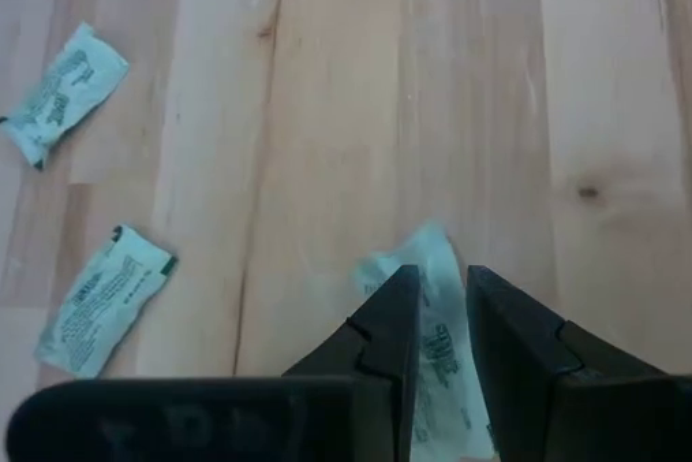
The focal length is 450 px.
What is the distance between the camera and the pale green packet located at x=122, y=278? Close to 5.8 inches.
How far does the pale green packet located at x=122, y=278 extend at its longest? Around 2.1 inches, longest side.
